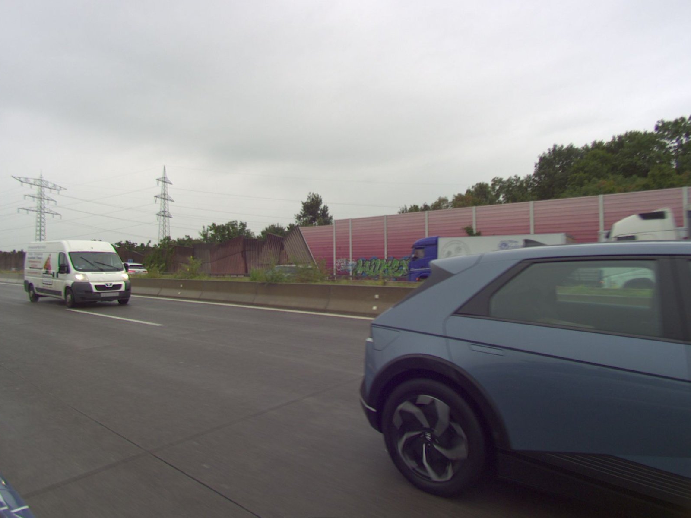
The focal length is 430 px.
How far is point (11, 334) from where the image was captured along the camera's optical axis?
913 cm

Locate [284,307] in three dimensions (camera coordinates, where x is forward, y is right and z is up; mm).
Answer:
(14251, -2026, -1564)

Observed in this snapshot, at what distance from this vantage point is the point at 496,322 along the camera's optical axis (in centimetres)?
401

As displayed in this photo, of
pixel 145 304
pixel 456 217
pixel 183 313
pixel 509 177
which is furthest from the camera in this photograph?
pixel 509 177

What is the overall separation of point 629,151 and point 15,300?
60492mm

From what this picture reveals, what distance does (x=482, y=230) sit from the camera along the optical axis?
104ft

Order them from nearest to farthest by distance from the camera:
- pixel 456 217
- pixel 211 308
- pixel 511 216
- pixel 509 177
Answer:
pixel 211 308
pixel 511 216
pixel 456 217
pixel 509 177

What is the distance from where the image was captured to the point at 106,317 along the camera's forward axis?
12286 mm

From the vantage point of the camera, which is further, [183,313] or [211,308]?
[211,308]

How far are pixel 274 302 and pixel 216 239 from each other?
177 ft

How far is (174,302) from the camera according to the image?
1705 centimetres

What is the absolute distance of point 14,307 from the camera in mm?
15685

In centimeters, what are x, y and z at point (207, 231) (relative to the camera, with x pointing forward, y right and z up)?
(6406, -2087, 409)

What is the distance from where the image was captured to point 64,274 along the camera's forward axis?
16.8m

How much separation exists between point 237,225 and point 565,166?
49279 mm

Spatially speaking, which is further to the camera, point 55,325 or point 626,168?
point 626,168

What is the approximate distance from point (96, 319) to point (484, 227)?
2642 centimetres

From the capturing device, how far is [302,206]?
54.0 meters

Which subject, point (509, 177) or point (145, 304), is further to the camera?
point (509, 177)

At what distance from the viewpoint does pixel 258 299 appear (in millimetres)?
15298

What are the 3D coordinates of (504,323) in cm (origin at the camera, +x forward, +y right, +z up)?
(399, 144, -57)

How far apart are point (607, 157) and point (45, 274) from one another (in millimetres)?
60365

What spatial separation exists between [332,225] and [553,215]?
2657 centimetres
